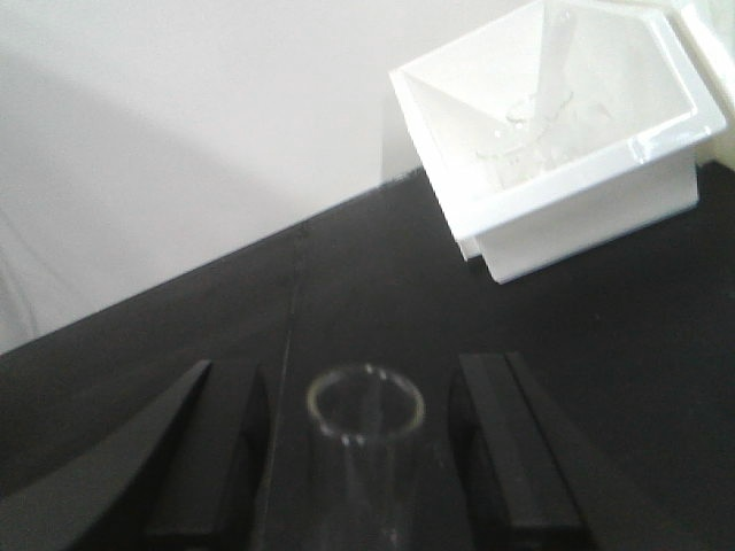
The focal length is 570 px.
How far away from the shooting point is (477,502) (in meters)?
0.087

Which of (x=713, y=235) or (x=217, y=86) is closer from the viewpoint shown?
(x=713, y=235)

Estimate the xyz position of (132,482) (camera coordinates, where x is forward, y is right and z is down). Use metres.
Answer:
(0.074, -0.028, 0.029)

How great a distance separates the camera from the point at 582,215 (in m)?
0.338

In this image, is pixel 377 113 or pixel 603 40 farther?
pixel 377 113

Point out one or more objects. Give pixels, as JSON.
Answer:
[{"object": "clear glass test tube", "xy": [368, 488]}]

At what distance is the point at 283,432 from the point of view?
13.46 inches

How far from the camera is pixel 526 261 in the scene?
0.356 meters

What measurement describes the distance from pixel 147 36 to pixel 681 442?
539 mm

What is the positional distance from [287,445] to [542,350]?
0.503 ft

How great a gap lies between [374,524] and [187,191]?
0.560 metres

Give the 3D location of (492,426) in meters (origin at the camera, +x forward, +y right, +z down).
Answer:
(0.091, 0.023, 0.028)

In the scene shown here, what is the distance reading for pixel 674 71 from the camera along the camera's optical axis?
311 millimetres

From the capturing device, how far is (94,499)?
0.226 feet

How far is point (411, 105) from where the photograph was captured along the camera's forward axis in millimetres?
388

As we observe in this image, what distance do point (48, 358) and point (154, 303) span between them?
5.19 inches

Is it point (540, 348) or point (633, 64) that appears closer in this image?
point (540, 348)

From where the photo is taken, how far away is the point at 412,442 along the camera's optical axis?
0.279 m
